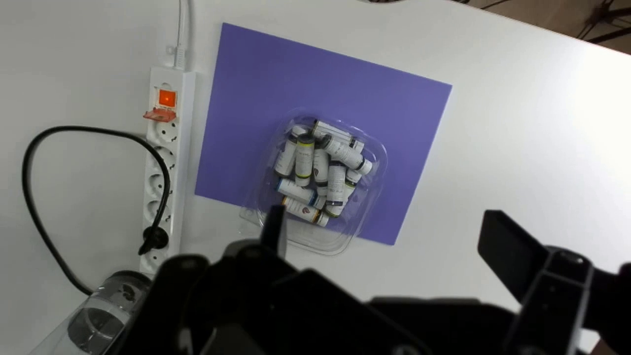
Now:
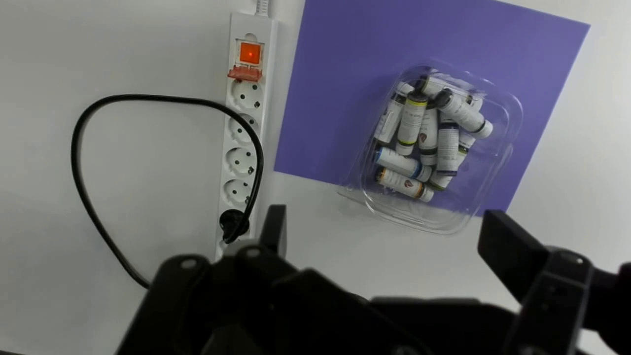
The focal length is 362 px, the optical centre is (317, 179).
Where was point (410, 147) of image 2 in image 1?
[305, 179]
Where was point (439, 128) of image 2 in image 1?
[329, 165]
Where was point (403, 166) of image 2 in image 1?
[299, 196]
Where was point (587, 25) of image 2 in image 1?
[450, 86]
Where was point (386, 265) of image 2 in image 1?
hidden
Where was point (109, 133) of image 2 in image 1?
[54, 157]
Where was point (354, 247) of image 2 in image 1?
hidden
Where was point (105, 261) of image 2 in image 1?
[49, 267]
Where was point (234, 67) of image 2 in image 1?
[154, 108]
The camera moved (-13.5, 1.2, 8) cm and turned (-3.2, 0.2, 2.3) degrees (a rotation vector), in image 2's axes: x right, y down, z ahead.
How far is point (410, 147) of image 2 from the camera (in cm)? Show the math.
Same point in image 1: (305, 179)
Lens distortion: small
Corrected for the turn = (305, 179) rotated by (3.2, -0.2, -2.3) degrees = (303, 159)
Parallax in x = 303 - 410 = -107 px
Pixels from centre = 303 - 317 = -14 px
Depth = (focal length × move right - pixels from centre × move ahead) / parallax = (362 × (-13.5) - (-14) × 8) / (-107) = (-4887 - (-112)) / (-107) = -4775 / (-107) = 44.6 cm
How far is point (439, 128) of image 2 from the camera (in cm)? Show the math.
Same point in image 1: (329, 165)
Lens distortion: small
Corrected for the turn = (329, 165) rotated by (3.2, -0.2, -2.3) degrees = (327, 144)
Parallax in x = 327 - 439 = -112 px
Pixels from centre = 327 - 317 = 10 px
Depth = (focal length × move right - pixels from centre × move ahead) / parallax = (362 × (-13.5) - 10 × 8) / (-112) = (-4887 - 80) / (-112) = -4967 / (-112) = 44.3 cm
